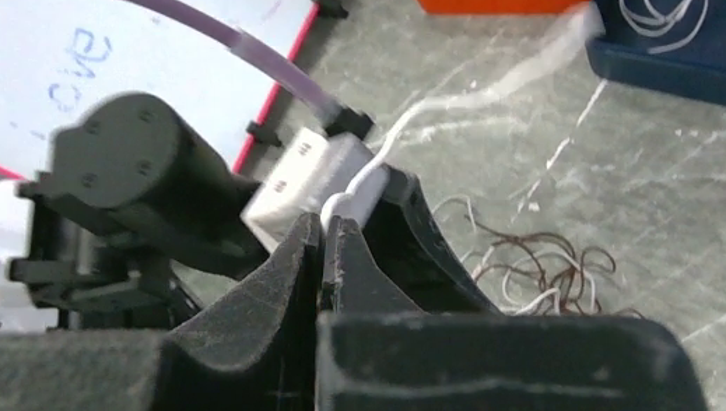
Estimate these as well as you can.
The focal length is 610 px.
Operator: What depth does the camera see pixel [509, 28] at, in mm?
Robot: roughly 548 mm
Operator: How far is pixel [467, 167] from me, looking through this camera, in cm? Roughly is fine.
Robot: roughly 53 cm
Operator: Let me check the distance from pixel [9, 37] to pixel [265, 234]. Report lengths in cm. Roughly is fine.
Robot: roughly 48 cm
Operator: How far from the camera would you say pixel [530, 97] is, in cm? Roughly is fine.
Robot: roughly 52 cm
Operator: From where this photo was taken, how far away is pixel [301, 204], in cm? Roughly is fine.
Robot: roughly 23 cm
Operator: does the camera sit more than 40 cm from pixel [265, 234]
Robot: no
